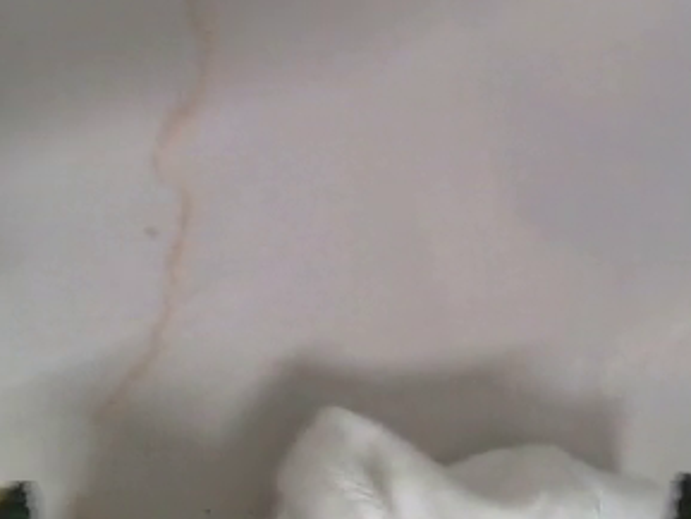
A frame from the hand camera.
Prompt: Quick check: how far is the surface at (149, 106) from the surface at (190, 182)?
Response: about 1.2cm

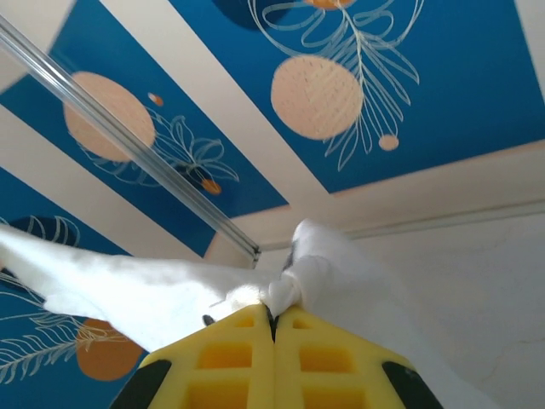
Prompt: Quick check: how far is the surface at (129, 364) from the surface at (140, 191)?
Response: about 42.4cm

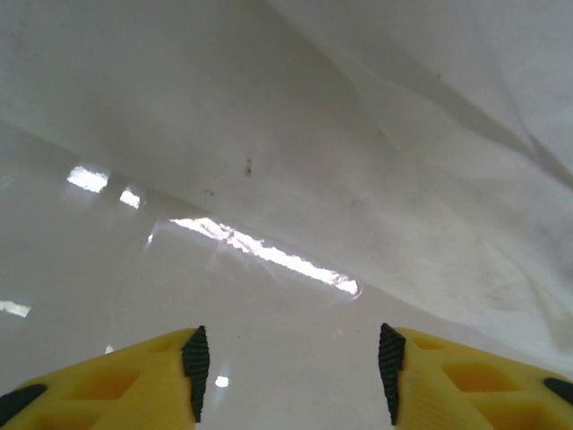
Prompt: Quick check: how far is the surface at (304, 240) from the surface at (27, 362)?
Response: about 12.0cm

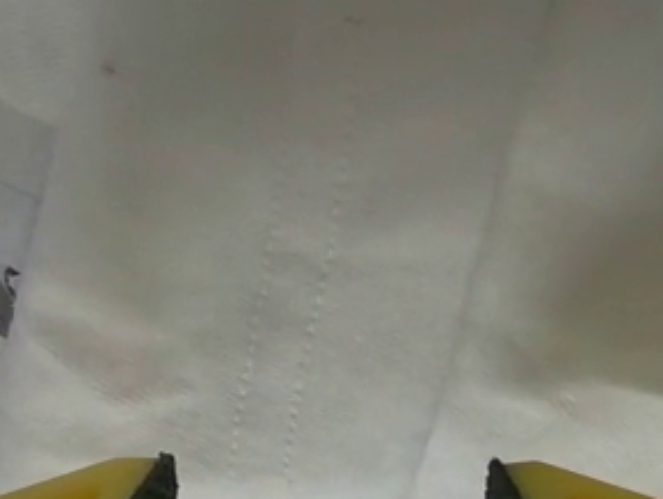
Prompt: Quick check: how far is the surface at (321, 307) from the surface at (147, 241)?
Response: about 2.3cm

